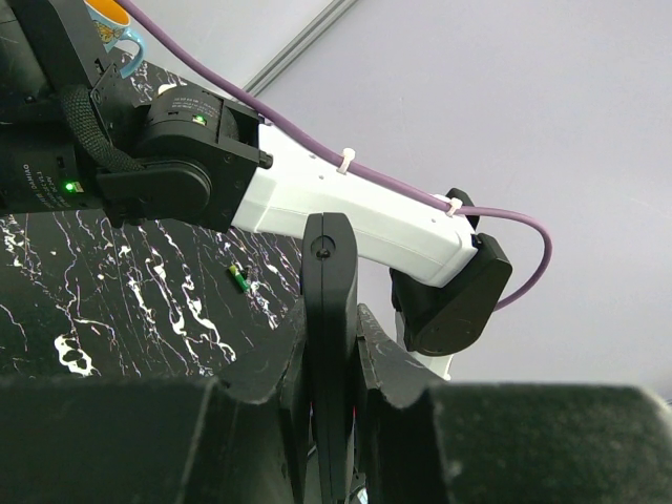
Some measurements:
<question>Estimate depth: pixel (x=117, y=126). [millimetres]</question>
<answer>225 millimetres.</answer>
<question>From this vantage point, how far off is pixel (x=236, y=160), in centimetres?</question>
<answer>22.7 centimetres.</answer>
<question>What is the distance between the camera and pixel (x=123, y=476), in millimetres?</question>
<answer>29 millimetres.</answer>
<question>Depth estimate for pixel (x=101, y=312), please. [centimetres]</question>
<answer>40.9 centimetres.</answer>
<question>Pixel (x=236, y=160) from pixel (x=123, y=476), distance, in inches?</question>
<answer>8.4 inches.</answer>
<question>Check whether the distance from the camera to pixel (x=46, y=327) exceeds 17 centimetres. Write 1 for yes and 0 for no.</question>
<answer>1</answer>
